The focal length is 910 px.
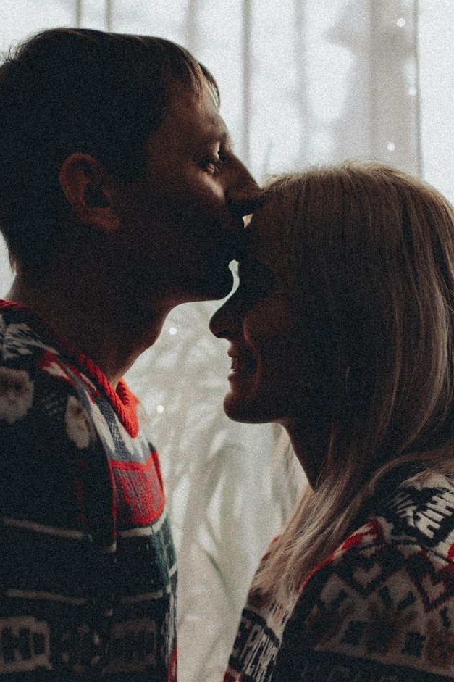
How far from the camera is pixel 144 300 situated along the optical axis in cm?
104

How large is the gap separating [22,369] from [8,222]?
29 cm

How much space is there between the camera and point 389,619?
737 mm

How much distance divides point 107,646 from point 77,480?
175mm

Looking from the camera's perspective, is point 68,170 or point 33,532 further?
point 68,170

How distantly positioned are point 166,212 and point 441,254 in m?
0.30

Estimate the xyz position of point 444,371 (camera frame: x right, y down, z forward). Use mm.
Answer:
(221, 32, 942)

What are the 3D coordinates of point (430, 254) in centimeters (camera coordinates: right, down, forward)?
(21, -9, 98)

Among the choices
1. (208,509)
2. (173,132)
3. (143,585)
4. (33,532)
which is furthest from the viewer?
(208,509)

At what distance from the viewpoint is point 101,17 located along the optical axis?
1.88m

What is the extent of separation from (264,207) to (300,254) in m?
0.10

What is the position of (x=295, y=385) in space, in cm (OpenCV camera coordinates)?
(8, 5, 105)

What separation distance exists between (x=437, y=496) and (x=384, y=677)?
18 cm

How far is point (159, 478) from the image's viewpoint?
40.6 inches

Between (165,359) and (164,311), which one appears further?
(165,359)

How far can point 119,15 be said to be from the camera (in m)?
1.89

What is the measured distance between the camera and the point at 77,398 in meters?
0.79

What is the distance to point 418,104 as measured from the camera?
6.16 feet

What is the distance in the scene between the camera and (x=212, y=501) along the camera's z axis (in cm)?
177

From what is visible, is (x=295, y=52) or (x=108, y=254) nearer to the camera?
(x=108, y=254)

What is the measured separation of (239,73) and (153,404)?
68 cm

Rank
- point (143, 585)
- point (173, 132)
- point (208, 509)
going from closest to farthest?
point (143, 585) → point (173, 132) → point (208, 509)

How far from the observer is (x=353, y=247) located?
38.6 inches
